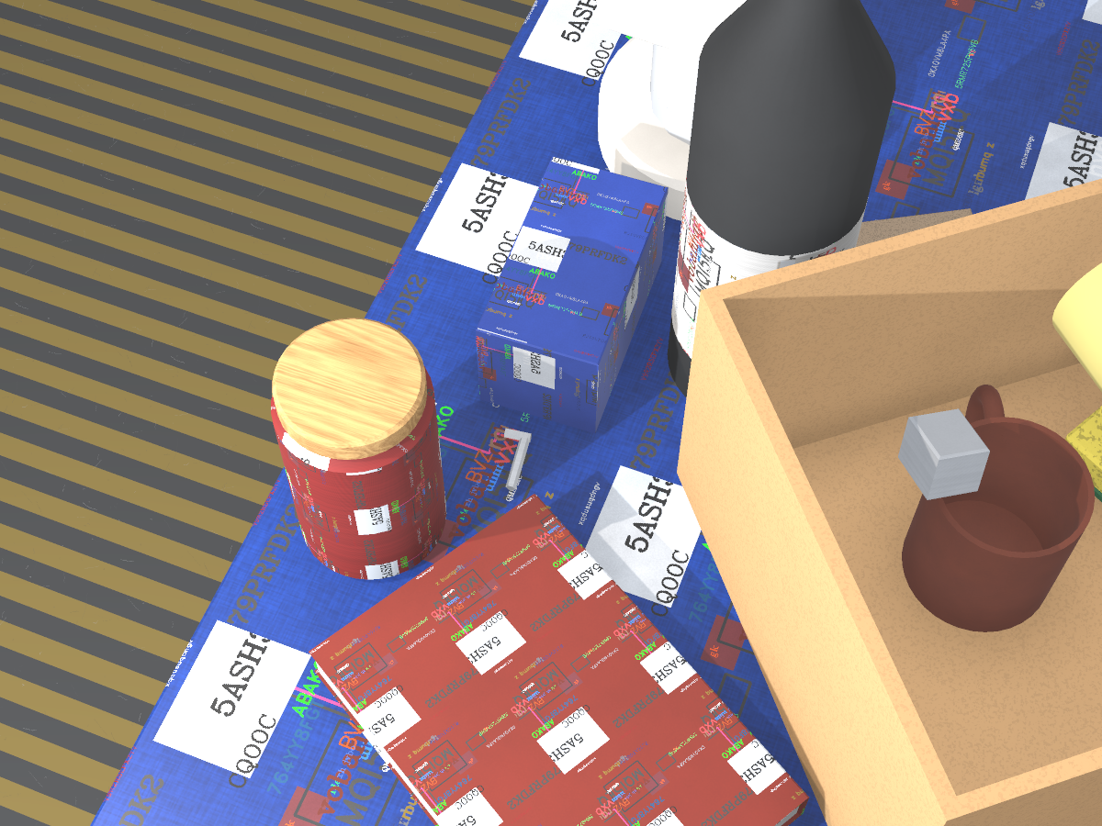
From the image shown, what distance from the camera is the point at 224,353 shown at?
1.746 m

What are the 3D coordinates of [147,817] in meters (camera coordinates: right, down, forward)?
(-0.194, 0.195, 0.838)

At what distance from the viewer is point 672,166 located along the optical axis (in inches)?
39.36

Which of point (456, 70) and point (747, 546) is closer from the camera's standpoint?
point (747, 546)

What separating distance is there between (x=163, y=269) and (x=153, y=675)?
0.451m

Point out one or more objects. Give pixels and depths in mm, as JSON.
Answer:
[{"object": "mug", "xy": [1004, 514], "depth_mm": 915}, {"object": "block", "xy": [943, 453], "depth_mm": 798}]

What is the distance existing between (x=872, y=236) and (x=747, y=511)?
0.808 ft

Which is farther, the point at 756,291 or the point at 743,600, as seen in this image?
the point at 743,600

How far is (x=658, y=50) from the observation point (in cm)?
97.4

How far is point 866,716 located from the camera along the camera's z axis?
0.726m

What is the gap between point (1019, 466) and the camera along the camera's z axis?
2.888ft

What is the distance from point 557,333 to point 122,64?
1.204 meters

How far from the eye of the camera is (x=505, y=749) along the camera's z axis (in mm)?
829

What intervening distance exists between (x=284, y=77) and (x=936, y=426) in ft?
4.190

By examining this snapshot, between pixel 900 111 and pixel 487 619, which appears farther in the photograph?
pixel 900 111

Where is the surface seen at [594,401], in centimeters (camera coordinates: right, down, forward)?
(2.3, -0.6, 91.9)

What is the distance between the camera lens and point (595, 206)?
941 mm

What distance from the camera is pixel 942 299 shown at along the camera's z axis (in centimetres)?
85.6
